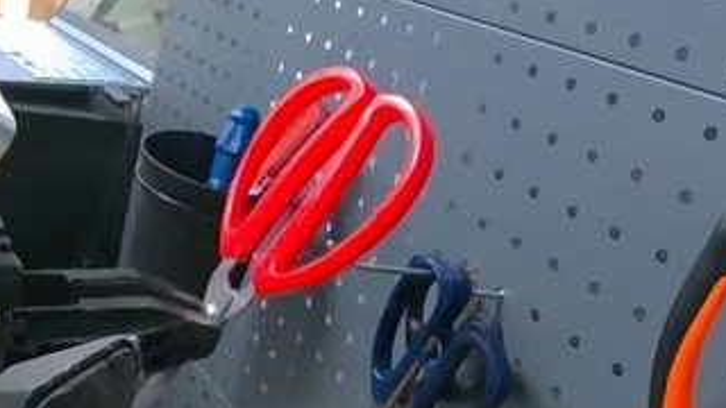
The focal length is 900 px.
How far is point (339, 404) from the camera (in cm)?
50.4
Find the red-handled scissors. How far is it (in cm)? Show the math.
Pixel: (302, 159)
Edges: (263, 292), (378, 92)
Size in the image = √((378 - 263)² + (292 - 92)²) = 231 px
Physical size ≈ 7.5 cm
Distance from the camera = focal length × physical size / size in the image = 900 × 7.5 / 231 = 29.2 cm
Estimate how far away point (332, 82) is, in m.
0.320
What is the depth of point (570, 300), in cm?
36.1
